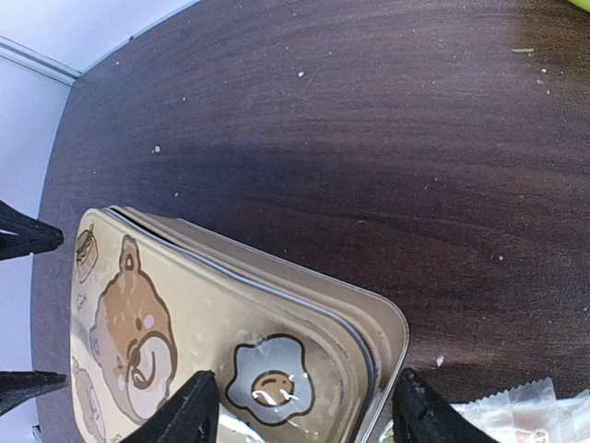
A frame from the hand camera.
distance from camera to pixel (138,145) ... 0.259 metres.
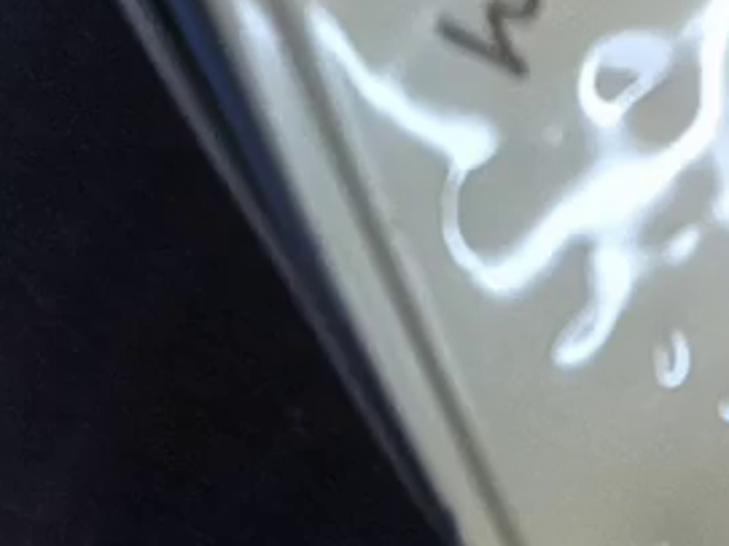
distance from camera to pixel (20,380) ... 0.124 metres.
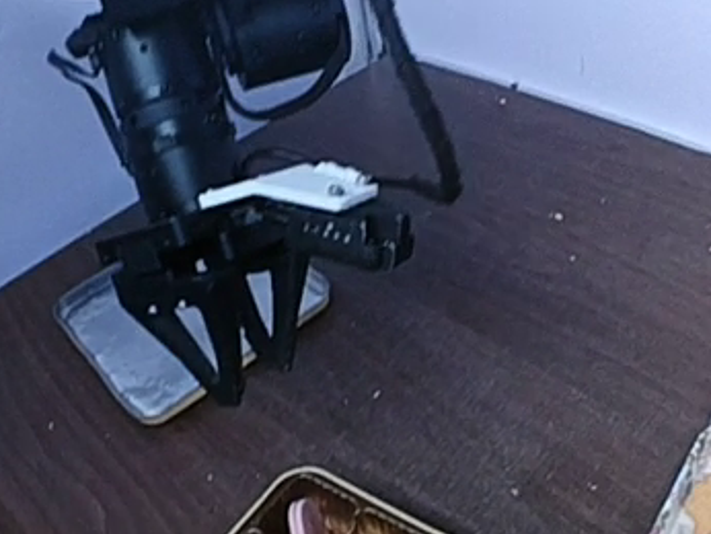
distance from camera to pixel (46,85) ... 0.637 metres.
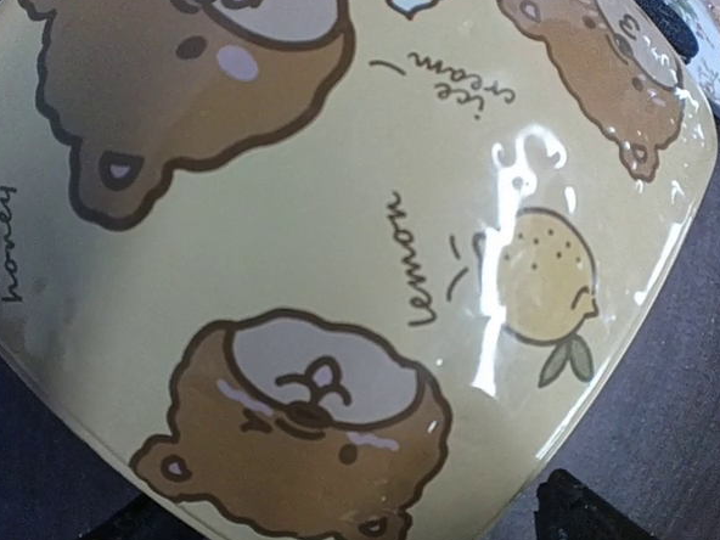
distance from camera to pixel (386,502) ... 0.069 metres.
